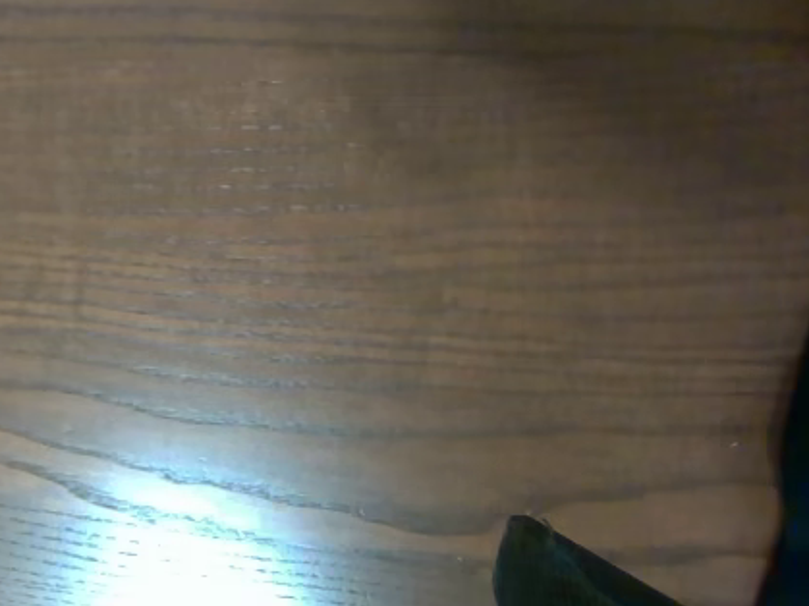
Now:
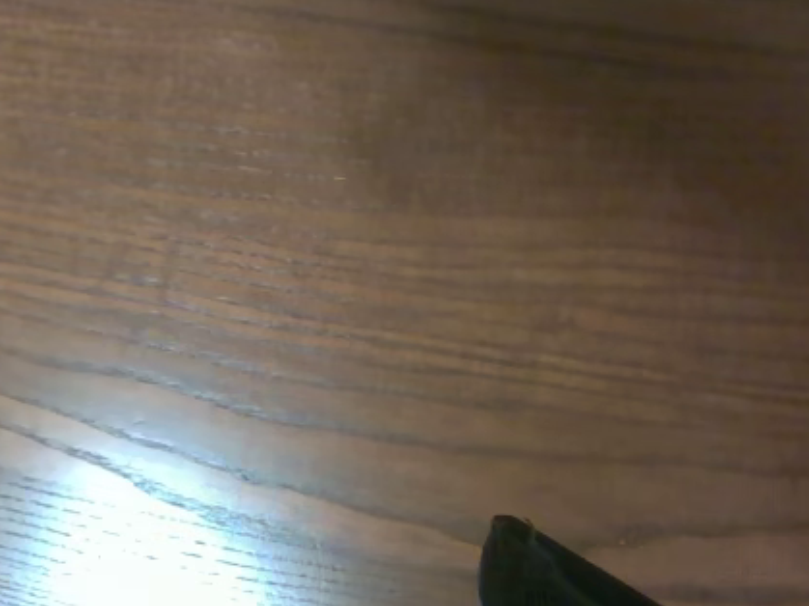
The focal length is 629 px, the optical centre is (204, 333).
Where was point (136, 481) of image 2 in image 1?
[71, 487]
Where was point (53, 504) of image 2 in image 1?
[0, 515]
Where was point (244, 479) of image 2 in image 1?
[167, 478]
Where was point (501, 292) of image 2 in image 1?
[386, 280]
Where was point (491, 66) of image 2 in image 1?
[353, 67]
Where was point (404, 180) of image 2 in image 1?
[285, 182]
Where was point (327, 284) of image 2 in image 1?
[224, 287]
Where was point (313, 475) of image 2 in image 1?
[231, 470]
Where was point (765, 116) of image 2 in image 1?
[614, 89]
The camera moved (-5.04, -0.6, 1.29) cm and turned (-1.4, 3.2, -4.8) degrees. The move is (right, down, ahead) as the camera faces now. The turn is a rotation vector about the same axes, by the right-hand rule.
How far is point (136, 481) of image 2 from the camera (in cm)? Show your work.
In image 1: (71, 487)
Lens distortion: small
Corrected for the turn = (71, 487) rotated by (1.4, -3.2, 4.8) degrees = (23, 460)
Shift in x = 23 − 136 = -113 px
Pixels from centre = 23 − 204 = -181 px
Depth = (focal length × move right − pixels from centre × move ahead) / shift = (629 × (-5.04) − (-181) × 1.29) / (-113) = (-3170.16 − (-233.49)) / (-113) = -2936.67 / (-113) = 26.0 cm
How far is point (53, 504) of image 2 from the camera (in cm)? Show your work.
In image 1: (0, 515)
Lens distortion: small
Corrected for the turn = (0, 515) rotated by (1.4, -3.2, 4.8) degrees = (-52, 483)
Shift in x = -52 − 53 = -105 px
Pixels from centre = -52 − 204 = -256 px
Depth = (focal length × move right − pixels from centre × move ahead) / shift = (629 × (-5.04) − (-256) × 1.29) / (-105) = (-3170.16 − (-330.24)) / (-105) = -2839.92 / (-105) = 27.0 cm
